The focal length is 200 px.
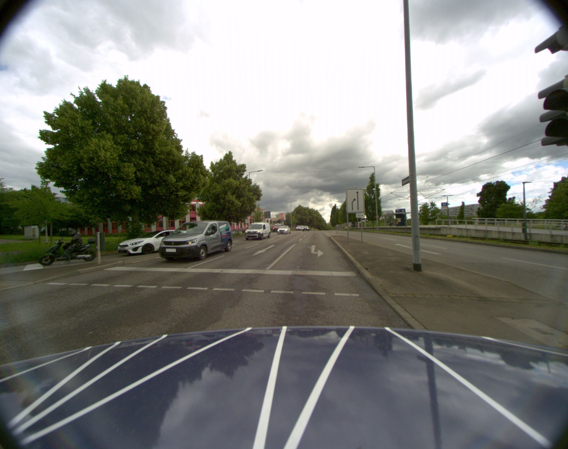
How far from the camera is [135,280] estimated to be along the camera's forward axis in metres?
6.29

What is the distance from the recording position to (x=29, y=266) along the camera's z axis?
33.0 ft

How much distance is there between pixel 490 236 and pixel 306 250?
1992cm

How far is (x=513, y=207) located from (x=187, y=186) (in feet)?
160

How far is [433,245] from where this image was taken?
13539 millimetres

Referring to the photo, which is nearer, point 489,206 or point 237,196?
point 237,196

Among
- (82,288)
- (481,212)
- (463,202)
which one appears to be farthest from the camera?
(481,212)

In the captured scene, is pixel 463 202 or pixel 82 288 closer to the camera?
pixel 82 288

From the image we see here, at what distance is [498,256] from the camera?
9.12 meters

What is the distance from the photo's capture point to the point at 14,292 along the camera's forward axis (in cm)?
519

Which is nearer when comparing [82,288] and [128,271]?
[82,288]

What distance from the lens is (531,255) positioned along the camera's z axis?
30.0ft

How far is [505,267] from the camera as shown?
702 cm

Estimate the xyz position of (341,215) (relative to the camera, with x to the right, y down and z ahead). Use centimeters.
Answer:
(1790, -346, 6361)

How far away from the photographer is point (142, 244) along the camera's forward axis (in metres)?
11.5

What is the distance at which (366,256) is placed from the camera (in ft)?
29.0

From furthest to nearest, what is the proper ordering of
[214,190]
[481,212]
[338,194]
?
[481,212] > [214,190] > [338,194]

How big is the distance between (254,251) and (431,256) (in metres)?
9.20

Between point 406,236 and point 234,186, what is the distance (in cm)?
2124

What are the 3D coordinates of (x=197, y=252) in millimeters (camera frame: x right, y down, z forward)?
(-3741, 1110, 8497)

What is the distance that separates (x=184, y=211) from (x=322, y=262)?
1457cm

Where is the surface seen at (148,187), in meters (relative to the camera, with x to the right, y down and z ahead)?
(-10.27, -2.91, 15.02)

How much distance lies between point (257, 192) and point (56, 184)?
2135 centimetres
